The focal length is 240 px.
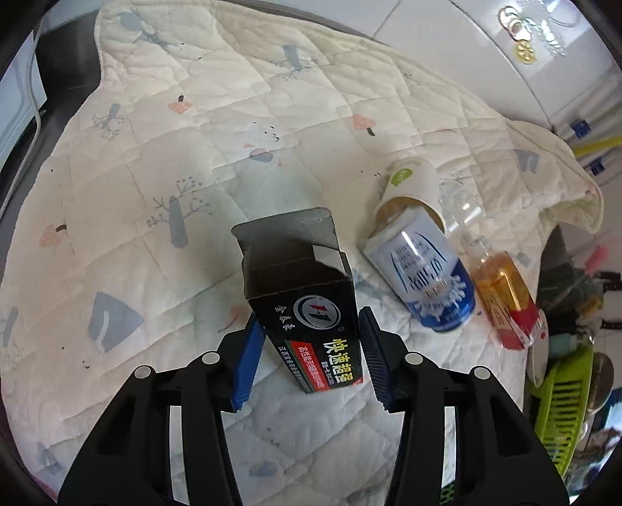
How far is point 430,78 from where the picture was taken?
0.20 m

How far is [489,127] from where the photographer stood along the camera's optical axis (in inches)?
9.35

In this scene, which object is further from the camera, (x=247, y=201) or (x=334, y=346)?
(x=247, y=201)

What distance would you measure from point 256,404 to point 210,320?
6.9cm

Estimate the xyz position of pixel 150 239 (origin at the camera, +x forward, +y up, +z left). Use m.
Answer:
(0.148, 0.009, 0.121)

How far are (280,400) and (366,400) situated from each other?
0.249 feet

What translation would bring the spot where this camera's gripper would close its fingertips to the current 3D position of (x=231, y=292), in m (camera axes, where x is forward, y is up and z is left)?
(0.032, 0.006, 0.058)

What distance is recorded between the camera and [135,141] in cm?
16.1

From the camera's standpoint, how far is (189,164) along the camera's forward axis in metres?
0.18

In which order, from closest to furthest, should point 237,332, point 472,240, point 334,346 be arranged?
point 237,332 < point 334,346 < point 472,240

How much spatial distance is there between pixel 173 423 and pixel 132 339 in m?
0.07

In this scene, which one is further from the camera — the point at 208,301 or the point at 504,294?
the point at 504,294

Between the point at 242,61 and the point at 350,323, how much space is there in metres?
0.27

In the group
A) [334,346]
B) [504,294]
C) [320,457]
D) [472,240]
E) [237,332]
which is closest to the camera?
[237,332]

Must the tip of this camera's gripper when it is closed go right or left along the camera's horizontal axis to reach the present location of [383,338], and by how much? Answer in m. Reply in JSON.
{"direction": "right", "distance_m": 0.028}

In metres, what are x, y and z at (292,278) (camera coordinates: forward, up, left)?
(0.095, -0.011, 0.008)

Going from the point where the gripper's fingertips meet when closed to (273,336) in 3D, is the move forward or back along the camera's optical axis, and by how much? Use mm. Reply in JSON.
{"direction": "back", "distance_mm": 21}

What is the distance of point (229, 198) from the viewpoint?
18.4 cm

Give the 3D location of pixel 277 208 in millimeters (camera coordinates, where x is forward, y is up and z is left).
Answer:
(198, 36, 30)

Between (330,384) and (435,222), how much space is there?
153 millimetres

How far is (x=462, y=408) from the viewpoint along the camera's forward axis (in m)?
0.06

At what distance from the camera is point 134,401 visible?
0.160ft

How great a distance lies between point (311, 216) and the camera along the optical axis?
106 mm

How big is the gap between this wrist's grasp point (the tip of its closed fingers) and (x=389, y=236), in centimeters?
8.4

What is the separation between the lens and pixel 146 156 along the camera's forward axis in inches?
6.41

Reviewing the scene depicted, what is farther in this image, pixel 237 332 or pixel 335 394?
pixel 335 394

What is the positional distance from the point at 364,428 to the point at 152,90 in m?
0.41
